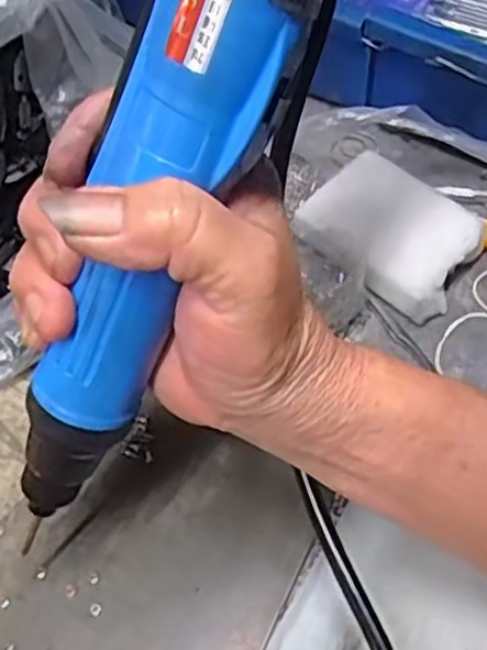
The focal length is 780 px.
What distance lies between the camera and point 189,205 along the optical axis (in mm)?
189

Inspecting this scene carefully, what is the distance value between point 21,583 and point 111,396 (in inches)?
4.49

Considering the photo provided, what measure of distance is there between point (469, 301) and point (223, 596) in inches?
7.17

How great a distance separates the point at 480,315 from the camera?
14.58 inches

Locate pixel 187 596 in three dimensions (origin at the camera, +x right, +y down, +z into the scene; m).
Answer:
(-0.021, 0.103, 0.302)

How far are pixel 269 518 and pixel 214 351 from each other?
0.412 feet

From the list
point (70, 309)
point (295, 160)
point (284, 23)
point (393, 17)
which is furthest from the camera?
point (295, 160)

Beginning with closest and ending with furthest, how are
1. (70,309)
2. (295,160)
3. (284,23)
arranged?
(284,23)
(70,309)
(295,160)

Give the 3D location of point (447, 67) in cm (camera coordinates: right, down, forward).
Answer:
(10.3, -12.9, 37.8)

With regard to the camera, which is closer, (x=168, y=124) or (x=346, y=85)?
(x=168, y=124)

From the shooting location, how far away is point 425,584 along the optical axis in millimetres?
291

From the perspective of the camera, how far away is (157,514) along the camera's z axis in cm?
32.1

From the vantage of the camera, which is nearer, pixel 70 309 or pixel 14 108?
pixel 70 309

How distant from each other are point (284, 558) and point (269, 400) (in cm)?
10.7

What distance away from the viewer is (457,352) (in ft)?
1.178

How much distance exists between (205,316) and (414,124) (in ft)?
0.805

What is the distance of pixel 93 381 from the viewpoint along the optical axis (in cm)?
23.1

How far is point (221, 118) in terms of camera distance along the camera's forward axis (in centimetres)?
19.0

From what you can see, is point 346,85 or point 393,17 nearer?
point 393,17

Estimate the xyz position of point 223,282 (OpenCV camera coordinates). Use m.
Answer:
(-0.005, -0.011, 0.197)

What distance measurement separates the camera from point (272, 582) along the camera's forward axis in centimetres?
30.4

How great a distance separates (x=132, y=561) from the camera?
0.311 meters

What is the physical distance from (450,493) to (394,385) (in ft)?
0.136
